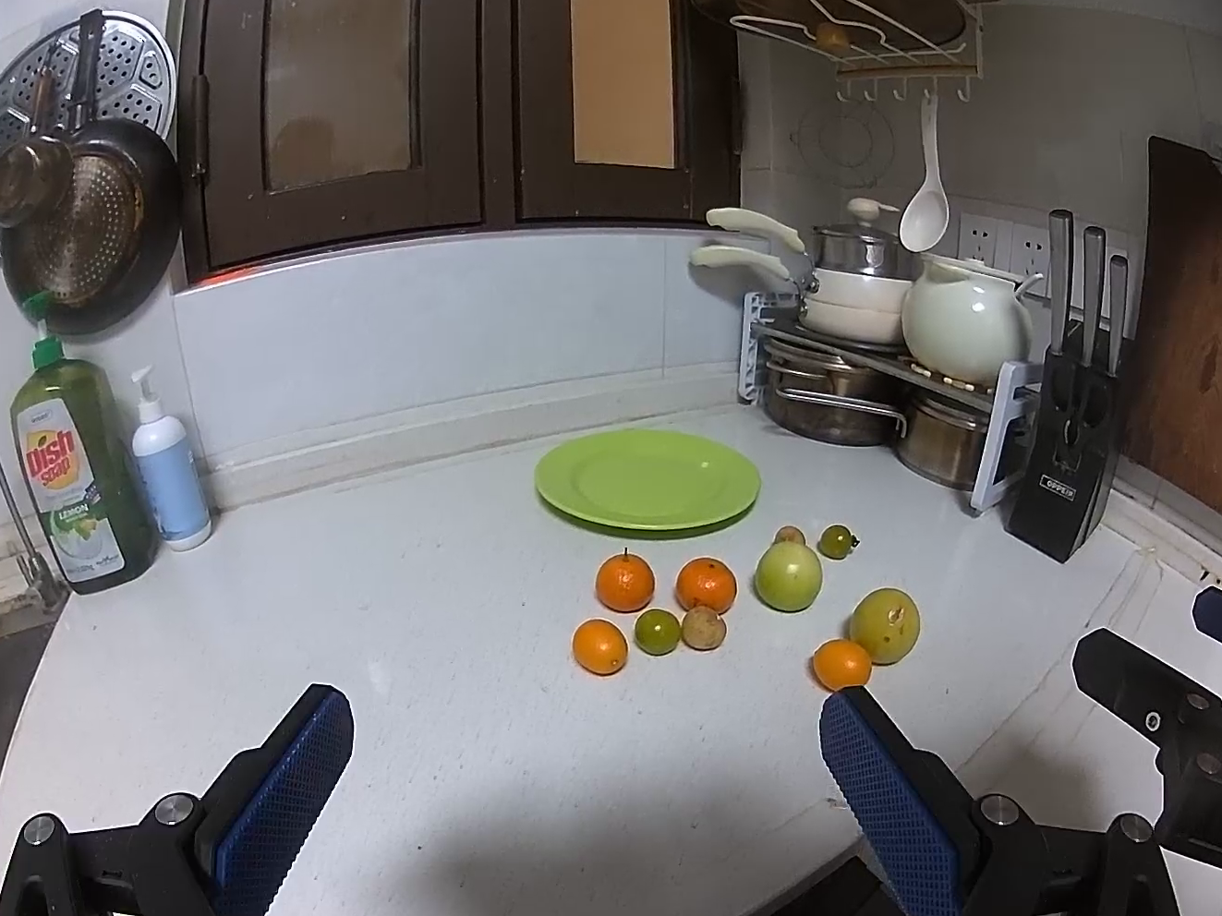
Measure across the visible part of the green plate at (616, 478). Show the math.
Actual size ≈ 21.7 cm
Opposite edges: (535, 474), (759, 485)
Size in pixels = √((759 − 535)² + (485 − 474)²) = 224 px
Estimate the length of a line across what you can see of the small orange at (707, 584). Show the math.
Actual size ≈ 4.1 cm
Opposite edges: (677, 580), (736, 588)
Size in pixels = √((736 − 677)² + (588 − 580)²) = 60 px
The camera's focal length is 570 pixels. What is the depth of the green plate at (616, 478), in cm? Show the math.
Depth = focal length × actual size / size in pixels = 570 × 21.7 / 224 = 55.2 cm
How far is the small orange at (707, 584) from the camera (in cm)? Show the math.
Depth = focal length × actual size / size in pixels = 570 × 4.1 / 60 = 39.0 cm
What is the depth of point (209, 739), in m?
0.279
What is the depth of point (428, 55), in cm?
47.6
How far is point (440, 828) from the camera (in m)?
0.246
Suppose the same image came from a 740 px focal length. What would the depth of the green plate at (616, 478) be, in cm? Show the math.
Depth = focal length × actual size / size in pixels = 740 × 21.7 / 224 = 71.7 cm
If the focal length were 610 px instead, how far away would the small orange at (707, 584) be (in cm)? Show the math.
Depth = focal length × actual size / size in pixels = 610 × 4.1 / 60 = 41.7 cm
